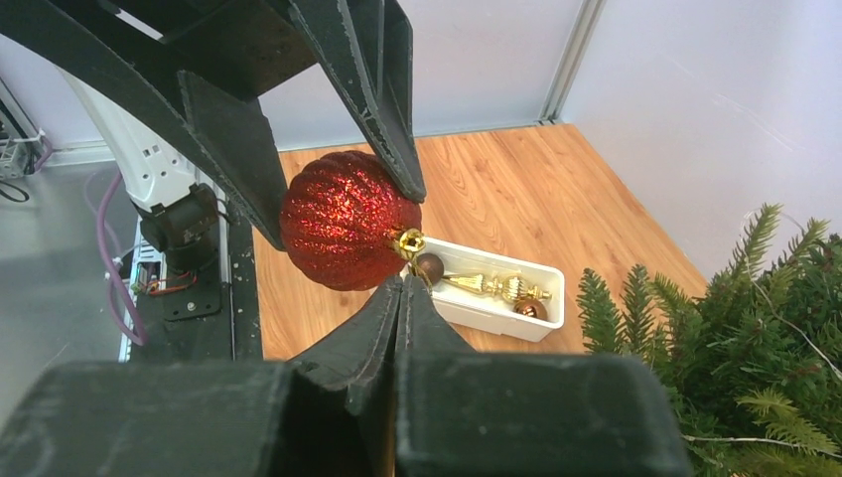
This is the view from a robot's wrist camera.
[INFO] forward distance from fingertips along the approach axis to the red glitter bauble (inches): 0.9
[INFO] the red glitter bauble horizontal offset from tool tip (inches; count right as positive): -0.7
